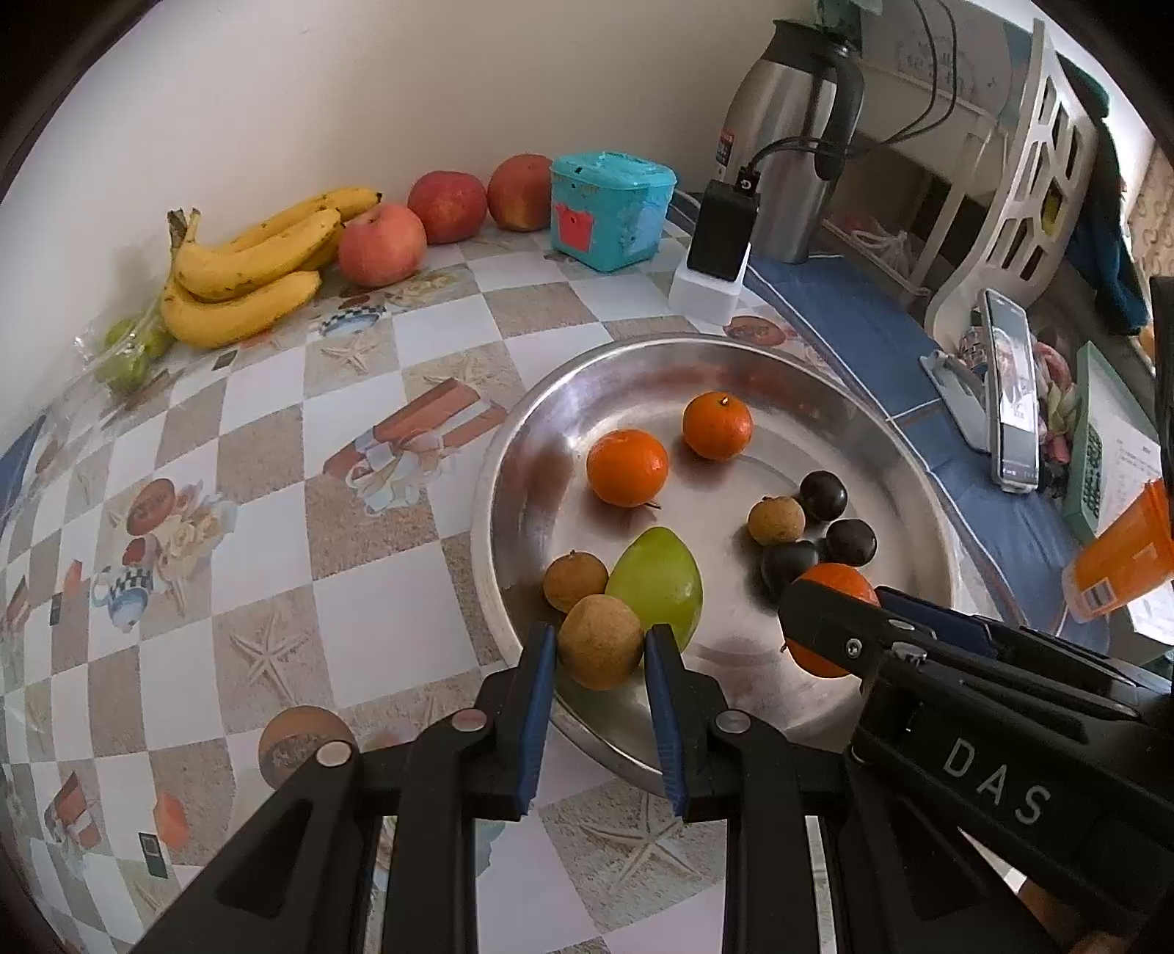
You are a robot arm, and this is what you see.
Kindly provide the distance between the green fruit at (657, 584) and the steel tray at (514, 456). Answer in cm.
8.1 cm
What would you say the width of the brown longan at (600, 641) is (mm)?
25 mm
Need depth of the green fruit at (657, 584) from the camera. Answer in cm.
15.8 cm
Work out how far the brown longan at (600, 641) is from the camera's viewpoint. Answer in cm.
11.8 cm
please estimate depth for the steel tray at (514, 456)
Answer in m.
0.189 m
